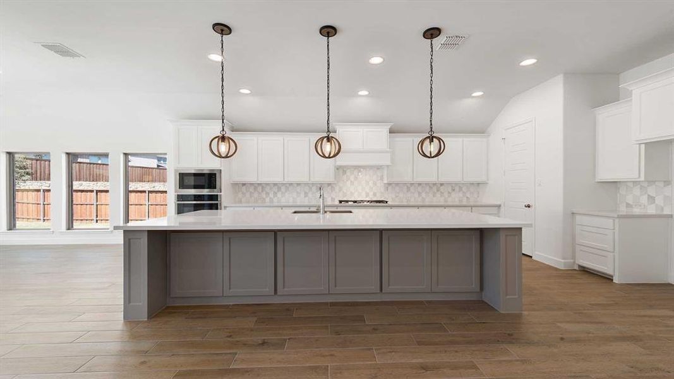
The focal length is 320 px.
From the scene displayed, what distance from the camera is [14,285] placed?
3971 mm

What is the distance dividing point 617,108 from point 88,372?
6.28 m

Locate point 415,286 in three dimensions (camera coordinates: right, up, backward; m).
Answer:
(0.83, -1.03, -3.38)

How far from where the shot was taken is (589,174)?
4.66 metres

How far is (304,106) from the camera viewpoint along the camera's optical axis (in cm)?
613

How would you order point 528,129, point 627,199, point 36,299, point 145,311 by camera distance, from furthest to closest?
point 528,129, point 627,199, point 36,299, point 145,311

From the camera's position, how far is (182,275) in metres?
3.30

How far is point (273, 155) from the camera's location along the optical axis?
6.70m

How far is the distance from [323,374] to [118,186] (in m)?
6.82

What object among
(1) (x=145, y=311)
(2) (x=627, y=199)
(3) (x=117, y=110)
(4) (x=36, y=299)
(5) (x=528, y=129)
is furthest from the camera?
(3) (x=117, y=110)

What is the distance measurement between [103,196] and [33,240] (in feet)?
5.31

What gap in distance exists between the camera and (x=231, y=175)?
6660 mm

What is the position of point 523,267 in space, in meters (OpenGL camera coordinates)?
(2.81, -1.18, -4.81)

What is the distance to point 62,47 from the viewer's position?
12.4 ft

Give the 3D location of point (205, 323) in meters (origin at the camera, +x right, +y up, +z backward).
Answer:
(-1.18, -1.21, -2.87)

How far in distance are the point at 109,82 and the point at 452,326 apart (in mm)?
5880

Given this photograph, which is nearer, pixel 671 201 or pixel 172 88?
pixel 671 201

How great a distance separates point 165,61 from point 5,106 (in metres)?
5.02

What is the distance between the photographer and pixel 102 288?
385 cm

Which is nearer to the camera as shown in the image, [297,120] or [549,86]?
[549,86]

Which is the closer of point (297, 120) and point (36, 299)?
point (36, 299)

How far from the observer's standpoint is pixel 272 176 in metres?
6.69

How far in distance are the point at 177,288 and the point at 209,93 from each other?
353 cm
